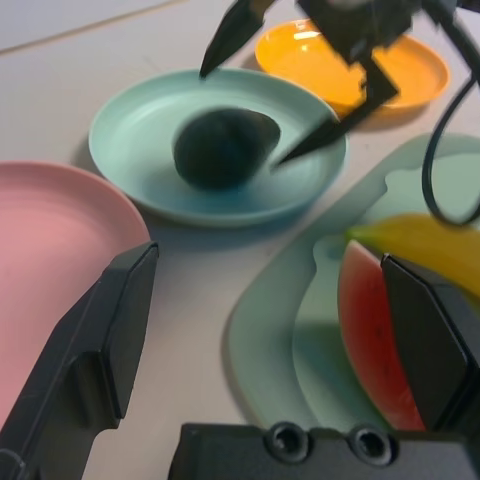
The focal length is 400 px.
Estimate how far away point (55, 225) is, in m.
0.237
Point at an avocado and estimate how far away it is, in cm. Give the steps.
Location: (220, 147)
Edge pixels: (187, 181), (256, 112)
Apparent size = sqrt((256 - 187)^2 + (181 - 112)^2) = 98 px
True size ≈ 6.4 cm
Distance = focal length * true size / apparent size = 400 * 6.4 / 98 = 26.1 cm
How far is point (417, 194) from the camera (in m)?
0.281
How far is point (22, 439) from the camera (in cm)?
6.2
